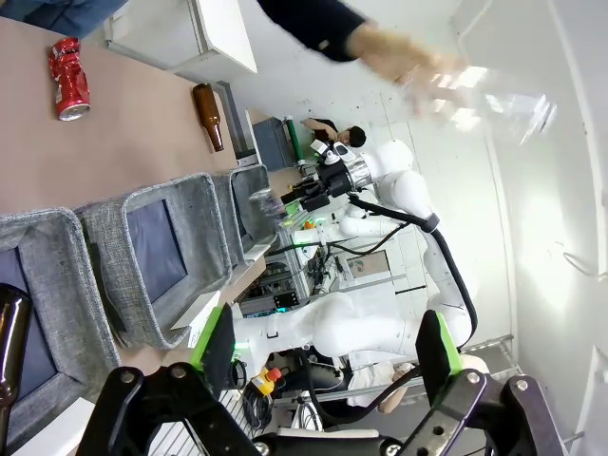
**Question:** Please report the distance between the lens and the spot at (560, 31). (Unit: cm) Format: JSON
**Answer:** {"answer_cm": 152}

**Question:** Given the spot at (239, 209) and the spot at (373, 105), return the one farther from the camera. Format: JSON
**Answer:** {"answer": "spot at (373, 105)"}

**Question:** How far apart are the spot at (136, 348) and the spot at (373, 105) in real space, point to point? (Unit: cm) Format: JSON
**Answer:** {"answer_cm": 296}

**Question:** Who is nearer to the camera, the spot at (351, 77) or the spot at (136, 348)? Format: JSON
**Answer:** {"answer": "spot at (136, 348)"}

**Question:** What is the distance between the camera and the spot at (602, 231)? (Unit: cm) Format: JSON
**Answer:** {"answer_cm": 171}

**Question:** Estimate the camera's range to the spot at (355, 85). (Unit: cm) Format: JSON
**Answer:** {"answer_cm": 292}

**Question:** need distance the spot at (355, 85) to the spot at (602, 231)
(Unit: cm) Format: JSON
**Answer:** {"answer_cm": 238}

